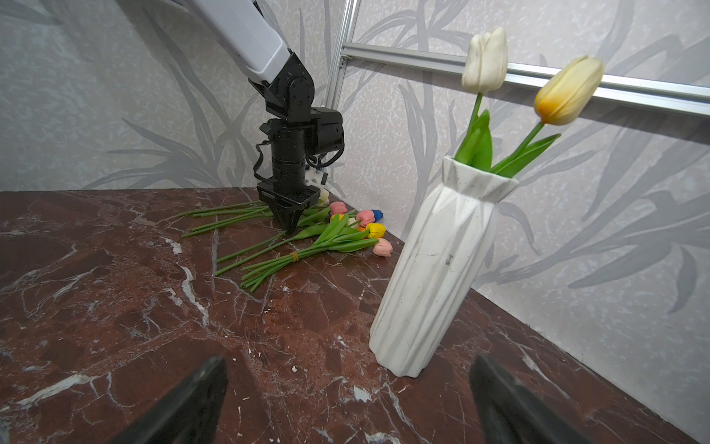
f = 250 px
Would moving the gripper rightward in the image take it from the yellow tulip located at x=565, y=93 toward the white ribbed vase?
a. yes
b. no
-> b
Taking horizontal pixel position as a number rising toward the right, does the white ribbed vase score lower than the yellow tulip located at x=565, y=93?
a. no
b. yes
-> b
